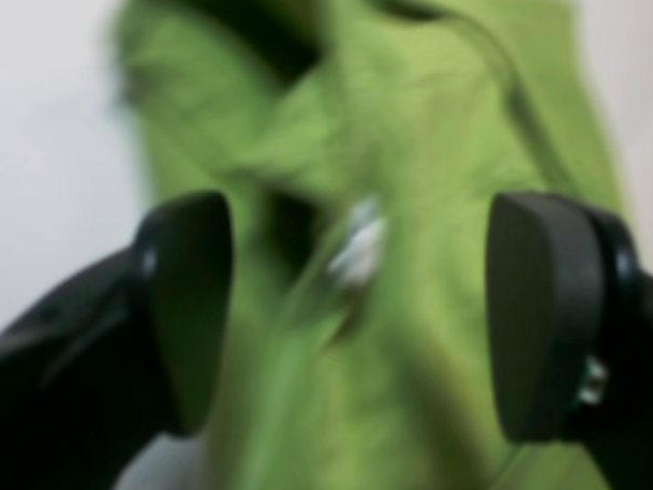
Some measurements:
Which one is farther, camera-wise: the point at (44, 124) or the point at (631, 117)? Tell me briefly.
The point at (631, 117) is the more distant one.

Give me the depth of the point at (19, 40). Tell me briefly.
Roughly 16.5 centimetres.

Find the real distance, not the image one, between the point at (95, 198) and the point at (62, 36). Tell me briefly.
Roughly 4.7 centimetres.

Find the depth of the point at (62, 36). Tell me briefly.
Around 17.0 centimetres.

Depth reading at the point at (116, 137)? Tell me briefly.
Around 17.1 centimetres.

